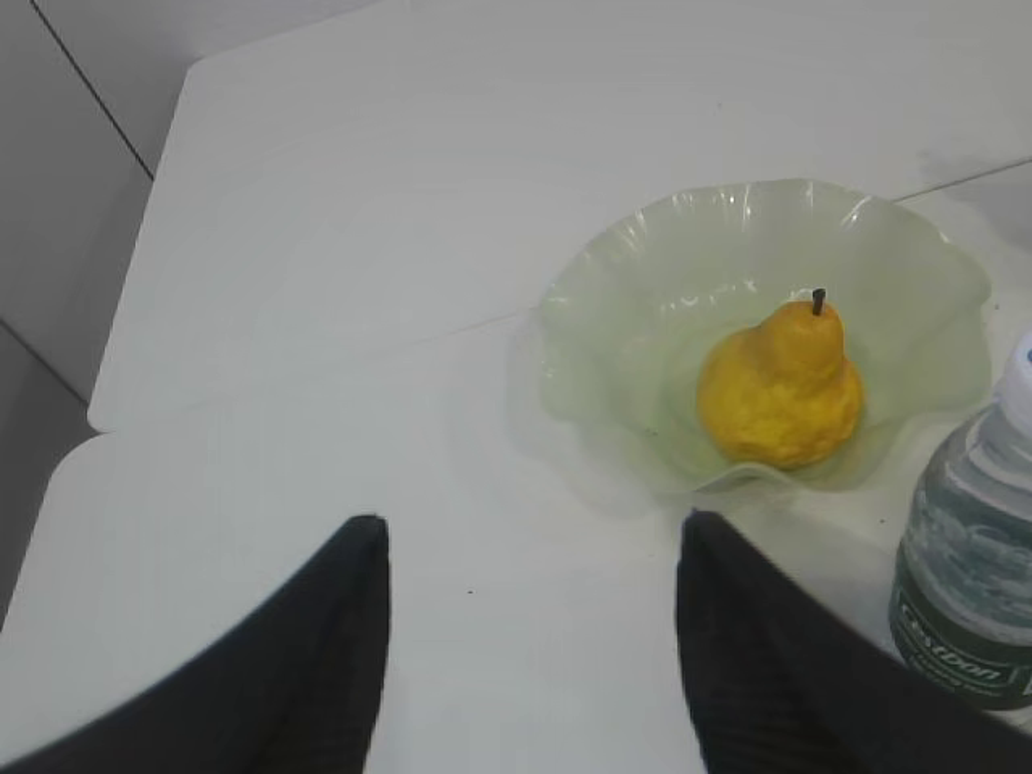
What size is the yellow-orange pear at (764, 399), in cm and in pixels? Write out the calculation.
True span: about 7.2 cm
Endpoints: (702, 426), (851, 362)
Span in pixels = sqrt((851 - 702)^2 + (426 - 362)^2) = 162 px
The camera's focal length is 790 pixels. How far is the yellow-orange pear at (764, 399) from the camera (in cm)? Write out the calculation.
Distance = focal length * true span / span in pixels = 790 * 7.2 / 162 = 35.1 cm
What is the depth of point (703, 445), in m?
0.404
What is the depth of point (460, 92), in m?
0.744
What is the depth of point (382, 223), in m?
0.625
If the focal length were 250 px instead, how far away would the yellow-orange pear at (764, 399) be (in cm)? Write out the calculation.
Distance = focal length * true span / span in pixels = 250 * 7.2 / 162 = 11.1 cm
